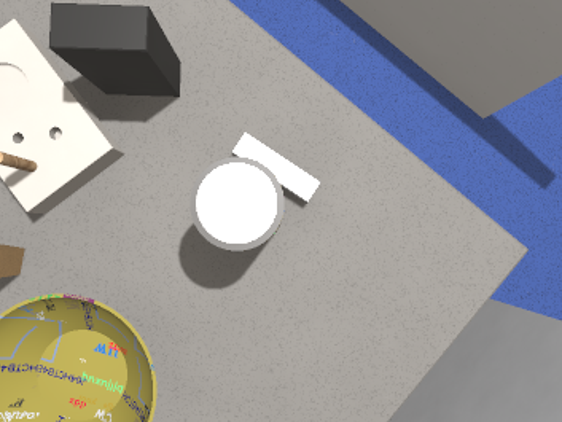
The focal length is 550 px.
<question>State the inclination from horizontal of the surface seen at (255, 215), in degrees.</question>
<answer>0</answer>
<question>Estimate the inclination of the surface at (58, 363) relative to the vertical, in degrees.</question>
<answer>90</answer>
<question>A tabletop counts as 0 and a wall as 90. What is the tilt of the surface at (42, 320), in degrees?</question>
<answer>54</answer>
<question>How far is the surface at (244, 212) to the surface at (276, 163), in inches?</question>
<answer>4.9</answer>
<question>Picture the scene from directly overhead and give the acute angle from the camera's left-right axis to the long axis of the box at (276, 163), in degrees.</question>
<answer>34</answer>
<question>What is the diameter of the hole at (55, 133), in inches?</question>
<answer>0.4</answer>
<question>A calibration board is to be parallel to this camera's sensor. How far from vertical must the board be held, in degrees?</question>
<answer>88</answer>
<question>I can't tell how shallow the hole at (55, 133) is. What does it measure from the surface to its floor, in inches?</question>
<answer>0.4</answer>
